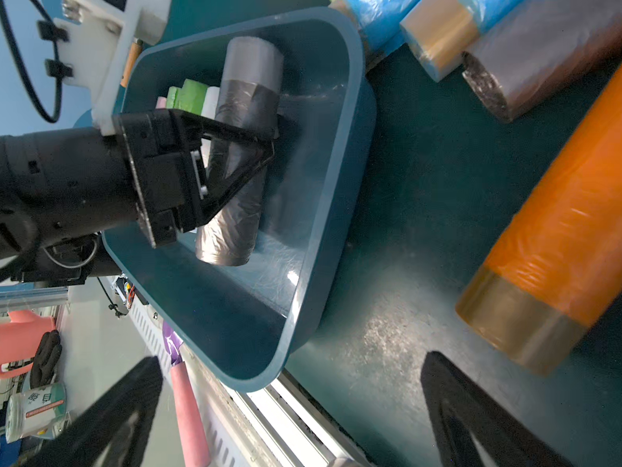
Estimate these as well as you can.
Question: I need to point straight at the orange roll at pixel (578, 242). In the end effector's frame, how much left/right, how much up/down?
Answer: 12.1 centimetres right and 3.2 centimetres up

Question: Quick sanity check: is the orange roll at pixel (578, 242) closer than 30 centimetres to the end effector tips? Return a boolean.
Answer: True

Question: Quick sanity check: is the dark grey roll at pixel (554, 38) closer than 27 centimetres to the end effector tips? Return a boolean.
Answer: True

